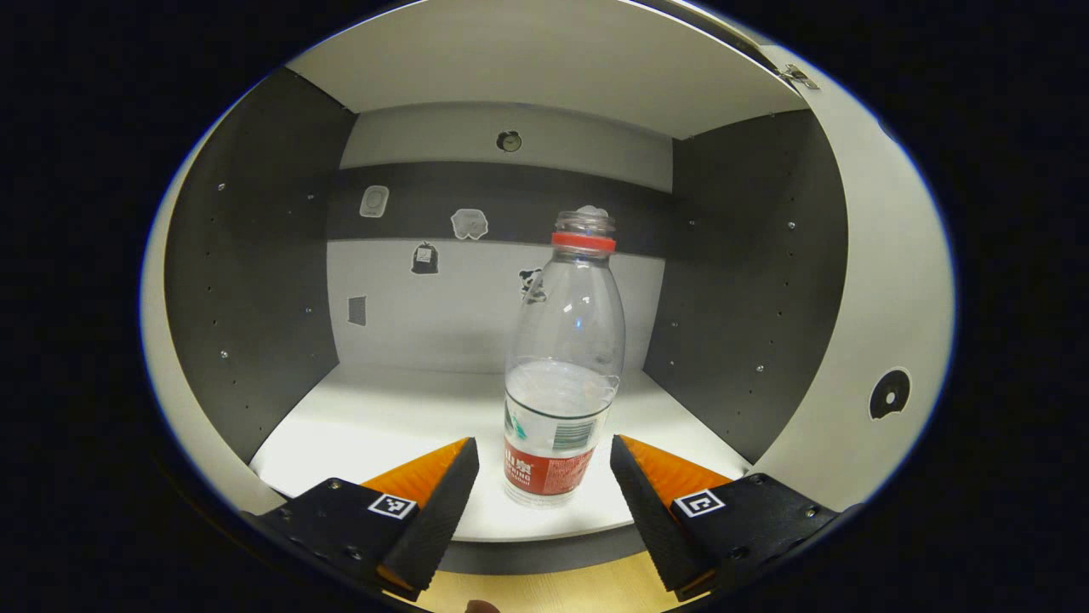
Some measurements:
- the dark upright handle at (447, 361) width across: not in view
